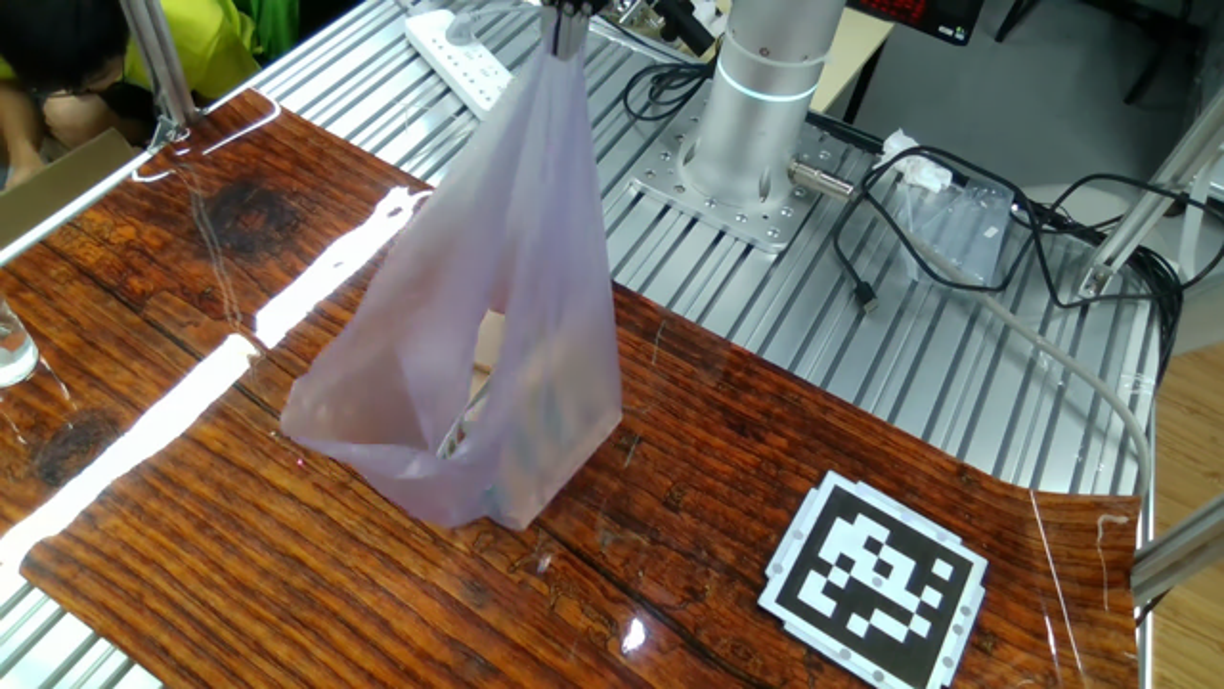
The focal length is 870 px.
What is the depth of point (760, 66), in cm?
98.6
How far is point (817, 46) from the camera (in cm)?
96.9
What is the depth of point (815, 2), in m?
0.920
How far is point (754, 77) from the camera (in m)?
1.000
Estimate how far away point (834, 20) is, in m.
0.953
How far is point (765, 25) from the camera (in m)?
0.951
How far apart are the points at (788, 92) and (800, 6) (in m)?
0.108
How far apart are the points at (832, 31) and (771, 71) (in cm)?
7.8
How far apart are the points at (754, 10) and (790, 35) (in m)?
0.049
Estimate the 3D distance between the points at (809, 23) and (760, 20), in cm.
5.4
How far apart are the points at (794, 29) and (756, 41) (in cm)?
4.5
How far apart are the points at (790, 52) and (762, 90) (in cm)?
5.8
